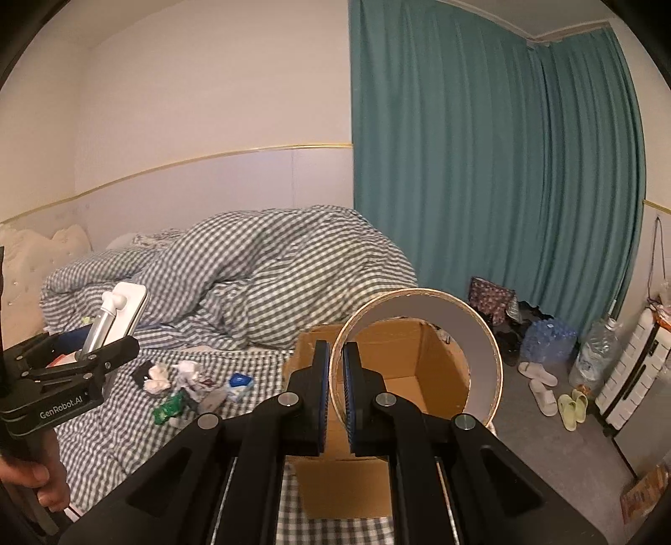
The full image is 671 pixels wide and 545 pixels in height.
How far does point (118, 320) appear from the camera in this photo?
15.3 centimetres

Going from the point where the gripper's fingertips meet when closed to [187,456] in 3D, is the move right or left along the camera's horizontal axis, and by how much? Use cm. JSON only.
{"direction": "left", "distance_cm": 4.2}

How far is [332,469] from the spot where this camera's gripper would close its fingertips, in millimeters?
180

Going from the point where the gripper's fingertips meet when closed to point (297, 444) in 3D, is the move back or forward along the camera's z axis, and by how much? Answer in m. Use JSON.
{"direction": "back", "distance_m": 0.063}

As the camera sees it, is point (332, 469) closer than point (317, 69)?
Yes

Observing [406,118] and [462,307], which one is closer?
[462,307]

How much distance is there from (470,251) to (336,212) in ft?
4.426

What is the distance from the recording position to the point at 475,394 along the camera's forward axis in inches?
4.70

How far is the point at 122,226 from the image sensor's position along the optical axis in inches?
50.51

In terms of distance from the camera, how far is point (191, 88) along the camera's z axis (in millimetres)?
1027

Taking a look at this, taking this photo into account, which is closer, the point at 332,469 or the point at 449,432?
the point at 449,432

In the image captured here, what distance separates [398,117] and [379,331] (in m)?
1.360

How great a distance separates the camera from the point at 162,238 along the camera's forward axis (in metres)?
1.004

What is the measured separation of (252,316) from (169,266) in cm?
26.3

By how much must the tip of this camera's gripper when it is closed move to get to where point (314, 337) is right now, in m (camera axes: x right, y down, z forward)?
(-0.041, 0.068, 0.348)

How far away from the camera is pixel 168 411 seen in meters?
0.411

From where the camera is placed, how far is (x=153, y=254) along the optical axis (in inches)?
29.85

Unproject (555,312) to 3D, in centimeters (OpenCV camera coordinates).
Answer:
(184.7, 25.9, 157.7)

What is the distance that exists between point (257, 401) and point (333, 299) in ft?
0.989

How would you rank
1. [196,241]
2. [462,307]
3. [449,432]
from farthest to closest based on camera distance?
[196,241] > [462,307] > [449,432]

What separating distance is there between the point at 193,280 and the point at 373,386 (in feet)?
2.024

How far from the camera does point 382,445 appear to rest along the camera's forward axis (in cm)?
6.7

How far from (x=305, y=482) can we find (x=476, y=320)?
9.80 inches

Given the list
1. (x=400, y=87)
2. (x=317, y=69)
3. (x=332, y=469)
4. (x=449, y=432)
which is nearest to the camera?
(x=449, y=432)

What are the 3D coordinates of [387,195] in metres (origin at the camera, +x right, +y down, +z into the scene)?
(0.311, -0.512, 1.471)

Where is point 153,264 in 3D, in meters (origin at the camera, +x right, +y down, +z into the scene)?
(-0.491, -0.045, 0.571)

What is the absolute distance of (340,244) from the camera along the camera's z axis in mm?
675
